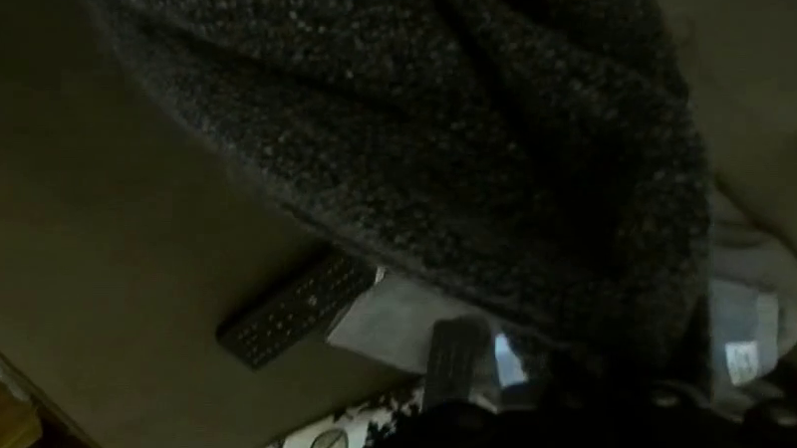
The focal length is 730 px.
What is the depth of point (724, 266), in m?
0.621
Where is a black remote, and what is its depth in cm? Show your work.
Location: (293, 310)
Edge pixels: (281, 281), (313, 329)
Apparent span = √((313 - 281)² + (329 - 281)²) = 58 px
Real span ≈ 5.5 cm
Depth = focal length · real span / apparent span = 730 · 5.5 / 58 = 69.2 cm
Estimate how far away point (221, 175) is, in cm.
60.0
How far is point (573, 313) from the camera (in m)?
0.141
